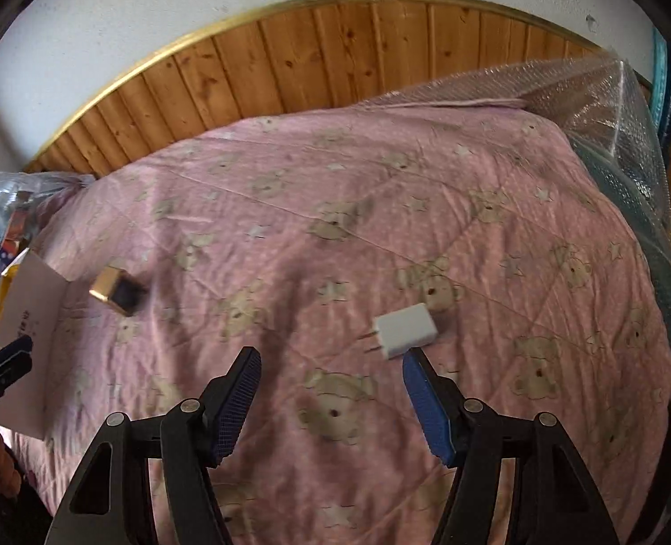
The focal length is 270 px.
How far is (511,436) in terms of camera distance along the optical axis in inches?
2.36

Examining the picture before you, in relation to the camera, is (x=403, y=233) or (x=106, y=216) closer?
(x=403, y=233)

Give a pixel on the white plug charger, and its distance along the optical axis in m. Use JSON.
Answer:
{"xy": [405, 330], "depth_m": 0.197}

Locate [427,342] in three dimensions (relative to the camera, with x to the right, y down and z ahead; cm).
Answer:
(7.1, 5.3, 19.9)

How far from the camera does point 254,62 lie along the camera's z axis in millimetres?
366

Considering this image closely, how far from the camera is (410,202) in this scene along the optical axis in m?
0.287

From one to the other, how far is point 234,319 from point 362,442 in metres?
0.154

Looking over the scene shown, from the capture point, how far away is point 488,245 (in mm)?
243

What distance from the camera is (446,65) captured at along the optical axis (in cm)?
34.4

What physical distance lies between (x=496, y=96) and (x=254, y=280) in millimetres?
496

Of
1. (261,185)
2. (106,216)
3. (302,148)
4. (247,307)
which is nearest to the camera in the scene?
(247,307)

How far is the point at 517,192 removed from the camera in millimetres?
273

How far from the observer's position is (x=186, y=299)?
26.5cm

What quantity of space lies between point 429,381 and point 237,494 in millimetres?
183

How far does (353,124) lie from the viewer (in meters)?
0.384

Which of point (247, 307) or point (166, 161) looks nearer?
point (247, 307)

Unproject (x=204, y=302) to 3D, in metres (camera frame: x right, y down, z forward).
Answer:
(-0.135, 0.030, 0.259)

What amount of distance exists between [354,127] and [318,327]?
31.6 cm
